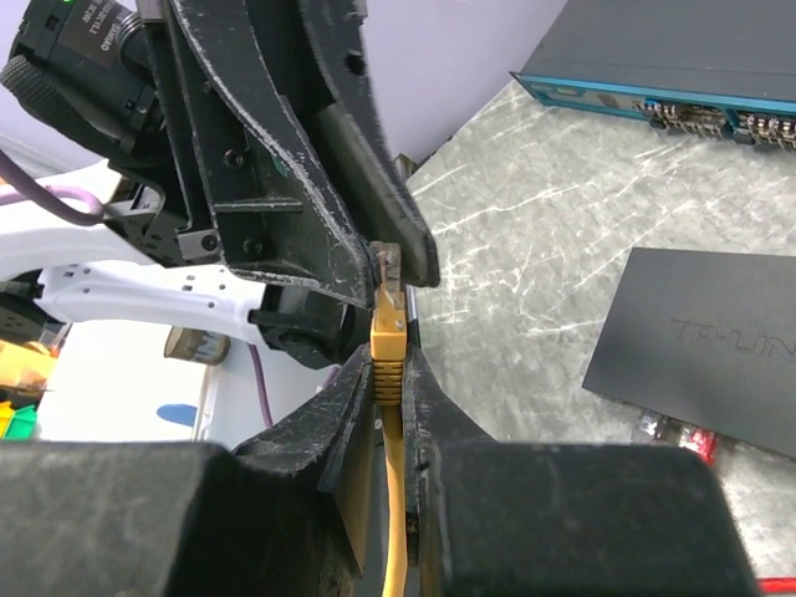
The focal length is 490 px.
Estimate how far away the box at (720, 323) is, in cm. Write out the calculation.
True span ≈ 9.7 cm
Endpoints: (688, 422), (743, 254)
Span in the image = √((743 - 688)² + (422 - 254)²) = 177 px
Depth = focal length · true span / span in the image = 490 · 9.7 / 177 = 26.9 cm
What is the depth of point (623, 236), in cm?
36.0
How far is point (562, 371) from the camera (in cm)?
35.5
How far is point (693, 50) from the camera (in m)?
0.324
